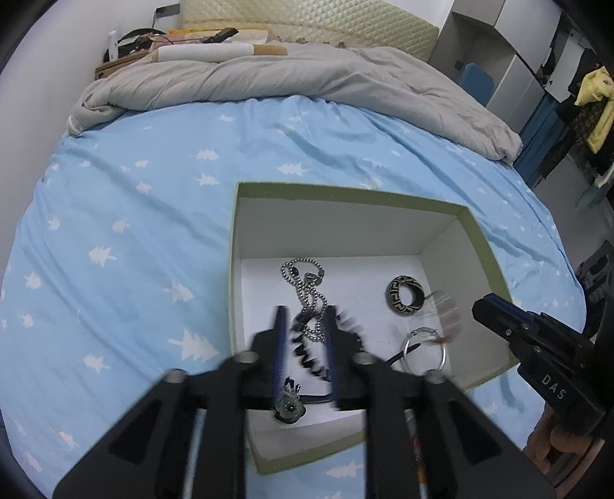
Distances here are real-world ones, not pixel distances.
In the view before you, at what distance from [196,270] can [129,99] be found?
46.1cm

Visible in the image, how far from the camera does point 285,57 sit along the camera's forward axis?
45.6 cm

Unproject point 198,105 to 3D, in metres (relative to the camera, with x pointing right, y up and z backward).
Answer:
(-0.228, 0.317, -0.399)

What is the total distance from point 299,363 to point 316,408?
4.7 centimetres

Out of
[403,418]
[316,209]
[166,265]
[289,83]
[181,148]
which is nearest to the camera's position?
[403,418]

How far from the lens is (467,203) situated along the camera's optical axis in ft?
1.327

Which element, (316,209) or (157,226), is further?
(157,226)

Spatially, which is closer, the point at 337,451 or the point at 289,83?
the point at 337,451

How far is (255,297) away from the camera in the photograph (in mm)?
226

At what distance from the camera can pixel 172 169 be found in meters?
0.289

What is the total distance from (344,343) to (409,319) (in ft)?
0.630

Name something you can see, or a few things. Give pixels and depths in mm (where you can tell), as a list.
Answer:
- small dark brooch [288, 407]: 167 mm
- silver bead chain [307, 292]
- crumpled grey duvet [269, 77]: 417 mm
- black-and-cream patterned bangle [405, 296]

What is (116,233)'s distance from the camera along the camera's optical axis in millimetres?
223

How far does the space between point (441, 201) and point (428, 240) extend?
73 mm

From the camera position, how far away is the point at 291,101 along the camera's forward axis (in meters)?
0.434

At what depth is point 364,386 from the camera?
2.76 inches

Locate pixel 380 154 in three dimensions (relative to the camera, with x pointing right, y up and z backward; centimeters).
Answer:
(14.5, 18.9, -40.8)

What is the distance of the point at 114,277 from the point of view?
19.7 cm
